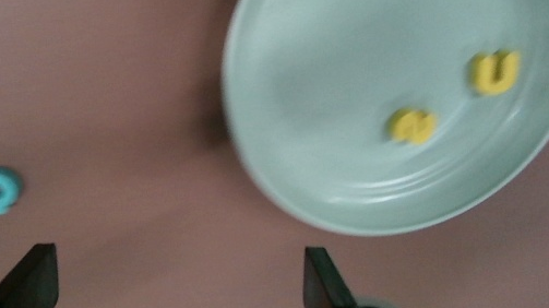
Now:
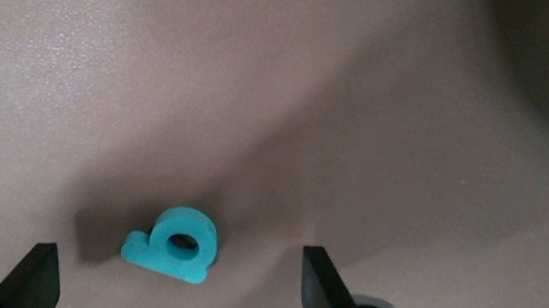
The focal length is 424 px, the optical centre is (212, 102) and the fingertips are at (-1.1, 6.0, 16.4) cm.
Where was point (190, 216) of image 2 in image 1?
[1, 175]
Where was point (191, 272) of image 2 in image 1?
out of view
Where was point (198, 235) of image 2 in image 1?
[4, 186]
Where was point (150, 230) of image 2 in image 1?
out of view
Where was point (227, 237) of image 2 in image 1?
[28, 187]
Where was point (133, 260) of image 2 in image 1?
out of view
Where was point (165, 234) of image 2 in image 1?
out of view
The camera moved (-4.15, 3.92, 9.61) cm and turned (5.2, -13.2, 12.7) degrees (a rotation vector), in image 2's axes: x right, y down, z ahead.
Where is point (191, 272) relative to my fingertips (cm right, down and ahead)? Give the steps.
Same point in image 1: out of view, so can't triangulate
Depth by eye ≈ 15.0 cm
Right of the camera = (x − centre x) × depth / focal length = (191 − 212) × 15.0 / 424 = -0.7 cm
Down from the camera = (y − centre y) × depth / focal length = (272 − 102) × 15.0 / 424 = 6.0 cm
From the fingertips = (right, down, depth) − fingertips = (-0.7, 6.0, 15.0) − (-1.1, 6.0, 16.4) = (0.4, 0.0, -1.4) cm
Would closing now pinch that exact spot? yes
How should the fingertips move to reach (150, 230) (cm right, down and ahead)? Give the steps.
Same point in image 1: out of view, so can't triangulate
Depth by eye ≈ 15.5 cm
Right of the camera = (x − centre x) × depth / focal length = (150 − 212) × 15.5 / 424 = -2.3 cm
Down from the camera = (y − centre y) × depth / focal length = (230 − 102) × 15.5 / 424 = 4.7 cm
From the fingertips = (right, down, depth) − fingertips = (-2.3, 4.7, 15.5) − (-1.1, 6.0, 16.4) = (-1.2, -1.3, -0.9) cm
Would closing now pinch that exact spot? maybe
